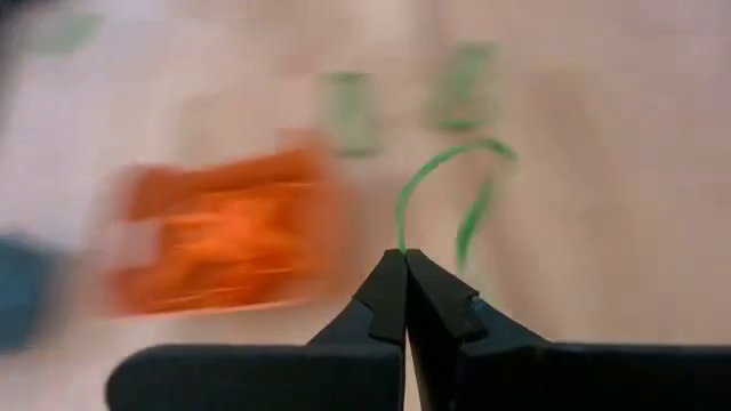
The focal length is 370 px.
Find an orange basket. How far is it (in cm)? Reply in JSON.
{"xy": [226, 244], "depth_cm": 22.0}
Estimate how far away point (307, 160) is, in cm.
22.4
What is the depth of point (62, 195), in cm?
33.5
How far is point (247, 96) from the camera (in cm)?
30.4
